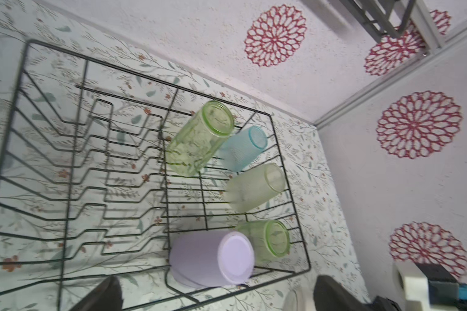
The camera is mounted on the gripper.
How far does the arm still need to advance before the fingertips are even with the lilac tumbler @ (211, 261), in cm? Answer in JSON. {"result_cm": 12.5}
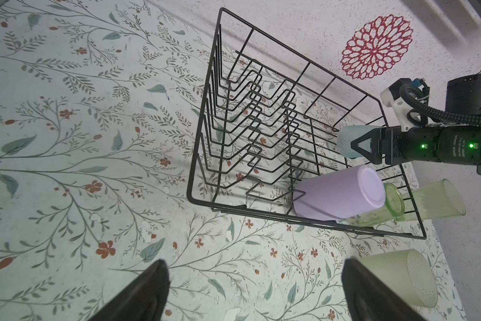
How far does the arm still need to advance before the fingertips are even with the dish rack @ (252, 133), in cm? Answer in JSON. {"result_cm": 33.1}
